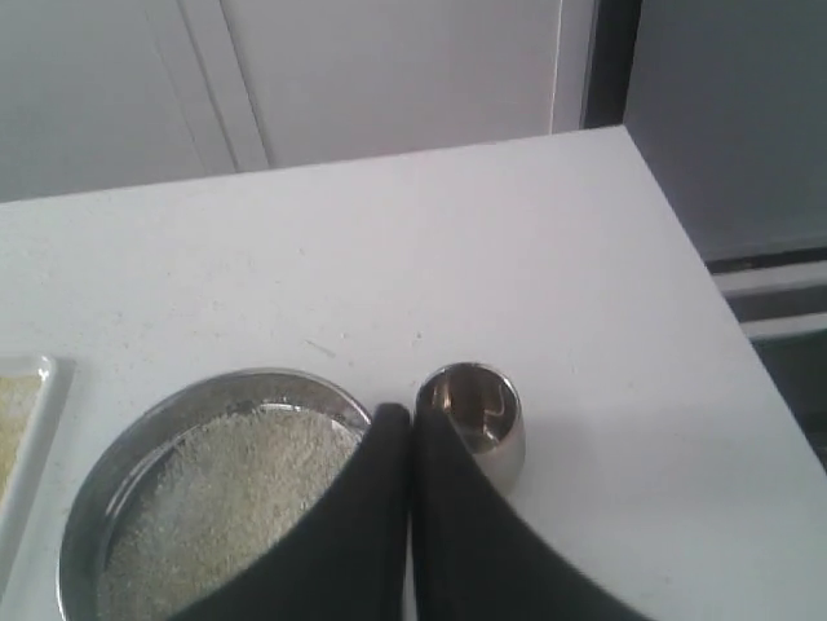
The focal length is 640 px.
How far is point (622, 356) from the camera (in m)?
0.512
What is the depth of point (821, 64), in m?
0.872
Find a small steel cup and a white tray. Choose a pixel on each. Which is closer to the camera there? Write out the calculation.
Small steel cup: pixel (472, 393), depth ≈ 43.7 cm
White tray: pixel (39, 432), depth ≈ 51.3 cm
Comparison: 43.7 < 51.3
Closer to the camera: small steel cup
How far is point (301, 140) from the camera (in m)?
0.885
